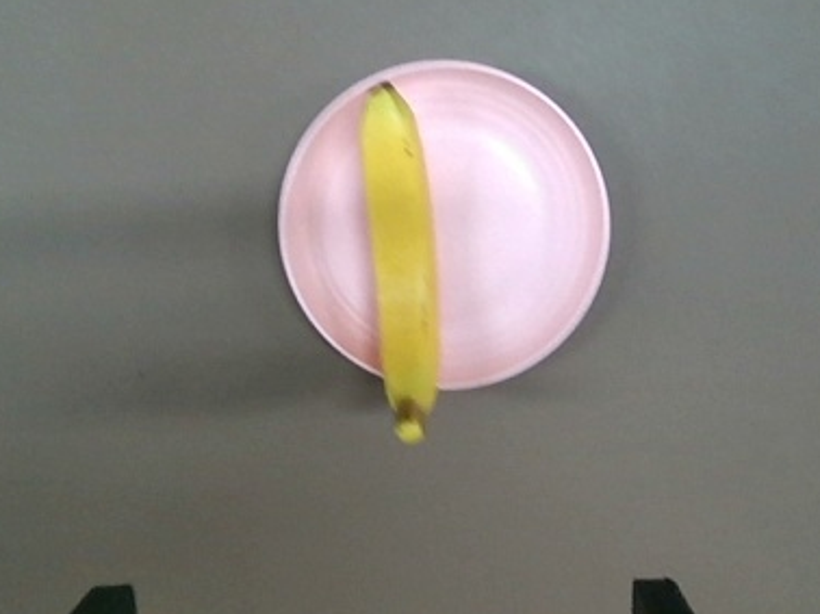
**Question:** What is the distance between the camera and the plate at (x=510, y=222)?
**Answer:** 20.1 inches

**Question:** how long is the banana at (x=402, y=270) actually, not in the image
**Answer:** 8.0 inches

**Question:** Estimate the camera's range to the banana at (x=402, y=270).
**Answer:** 18.8 inches

